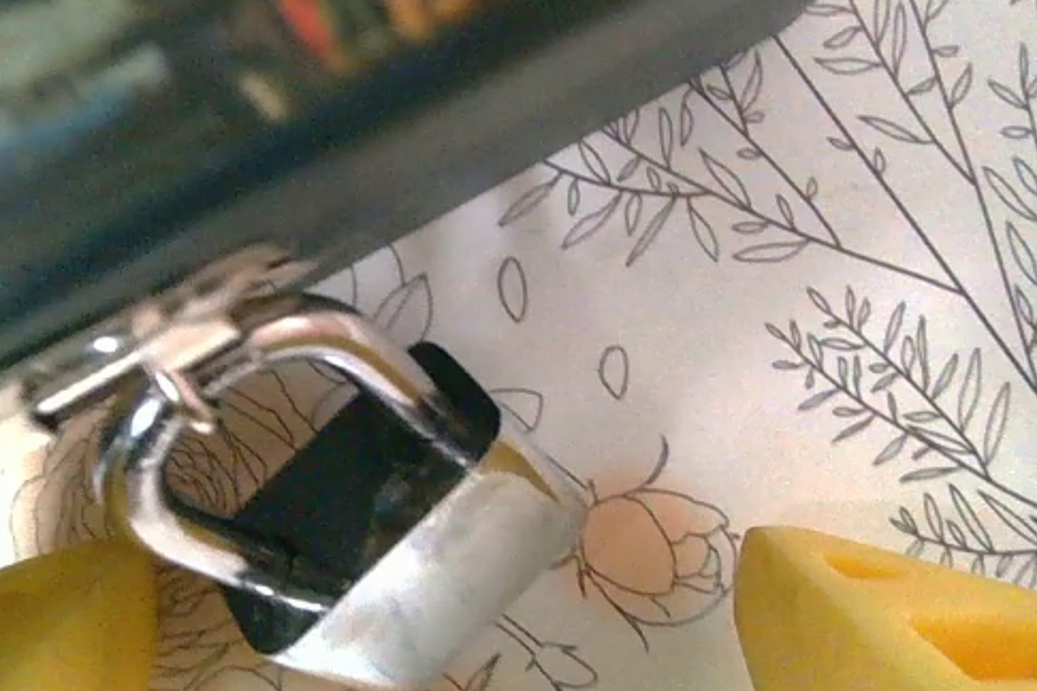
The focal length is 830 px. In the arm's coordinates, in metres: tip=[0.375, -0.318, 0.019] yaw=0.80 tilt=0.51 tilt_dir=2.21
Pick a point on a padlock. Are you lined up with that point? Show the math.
Padlock: pixel (389, 540)
Where the gripper would land: (445, 567)
Offset right in the picture ≈ -0.006 m
Offset up in the picture ≈ 0.007 m
Picture right, in the arm's axes = (cos(yaw), sin(yaw)) = (cos(0.80), sin(0.80)) = (0.697, 0.717)
Picture up, in the arm's axes = (-sin(yaw), cos(yaw)) = (-0.717, 0.697)
Move = offset right · picture right + offset up · picture up = -0.006 · (0.697, 0.717) + 0.007 · (-0.717, 0.697) = (-0.009, 0.001) m
Target = tip + move = (0.375, -0.318) + (-0.009, 0.001) = (0.366, -0.317) m
Distance to move = √((-0.009)² + 0.001²) = 0.009 m
Lined up (within 0.02 m)? 0.009 < 0.02, so yes
